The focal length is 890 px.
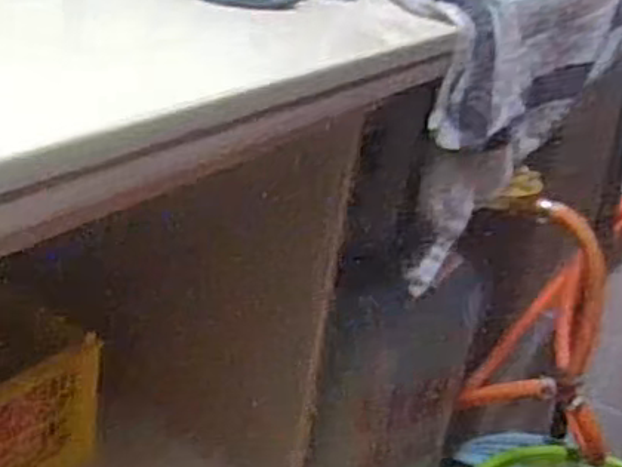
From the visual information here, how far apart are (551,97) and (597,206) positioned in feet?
0.937

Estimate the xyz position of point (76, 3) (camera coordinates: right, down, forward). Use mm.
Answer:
(-182, -175, 686)

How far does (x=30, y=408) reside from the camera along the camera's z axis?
2.231 feet

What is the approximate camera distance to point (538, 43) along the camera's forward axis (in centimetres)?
75.1

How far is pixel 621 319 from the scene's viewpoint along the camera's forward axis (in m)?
1.339

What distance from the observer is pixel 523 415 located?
4.399ft

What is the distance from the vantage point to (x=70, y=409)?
712 millimetres

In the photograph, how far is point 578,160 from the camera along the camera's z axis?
111.5 cm

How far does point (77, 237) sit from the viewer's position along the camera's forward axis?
2.299 feet

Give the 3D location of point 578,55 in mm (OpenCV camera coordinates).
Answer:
(238, -158, 868)

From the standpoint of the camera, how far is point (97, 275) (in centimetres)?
70.9

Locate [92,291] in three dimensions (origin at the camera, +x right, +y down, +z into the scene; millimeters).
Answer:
(-180, 47, 712)

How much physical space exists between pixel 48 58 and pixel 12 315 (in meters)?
0.216

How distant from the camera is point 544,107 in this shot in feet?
2.832
